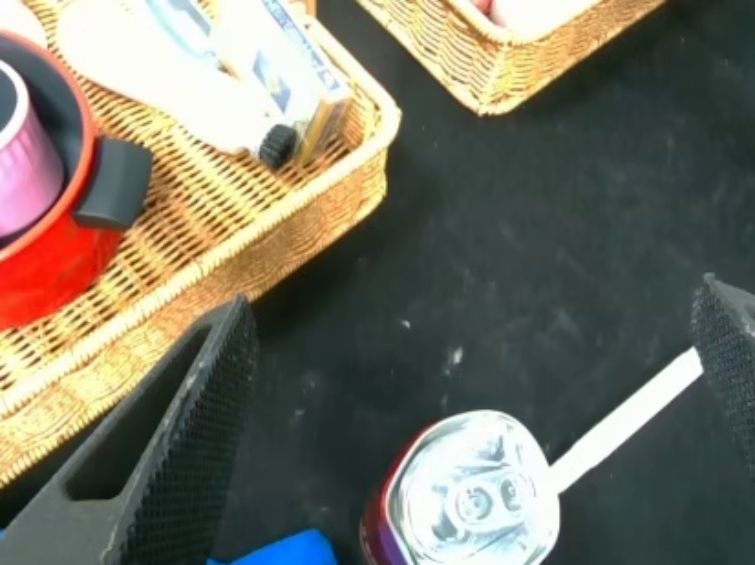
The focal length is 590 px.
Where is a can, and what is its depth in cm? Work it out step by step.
Position in the image: (459, 527)
Edges: (397, 462), (541, 560)
Apparent size = sqrt((541 - 397)**2 + (560 - 462)**2) = 174 px
Actual size ~ 5.0 cm
Distance from the camera = focal length * actual size / apparent size = 590 * 5.0 / 174 = 17.0 cm
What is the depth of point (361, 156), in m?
0.31
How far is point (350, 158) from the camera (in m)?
0.30
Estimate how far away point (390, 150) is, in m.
0.39
